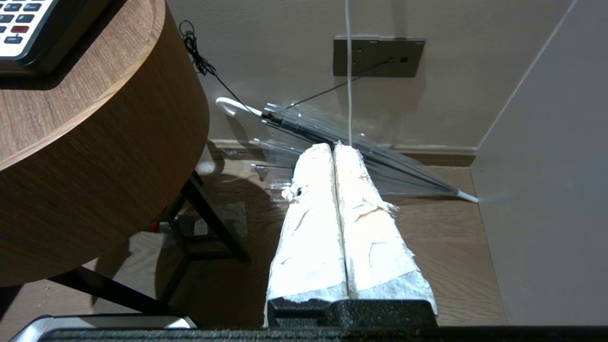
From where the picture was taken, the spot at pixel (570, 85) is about 0.51 m away.
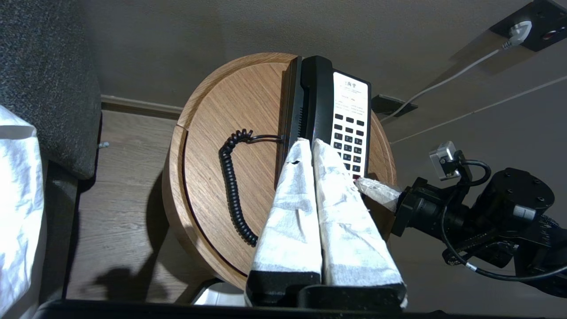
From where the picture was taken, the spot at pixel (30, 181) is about 0.29 m away.
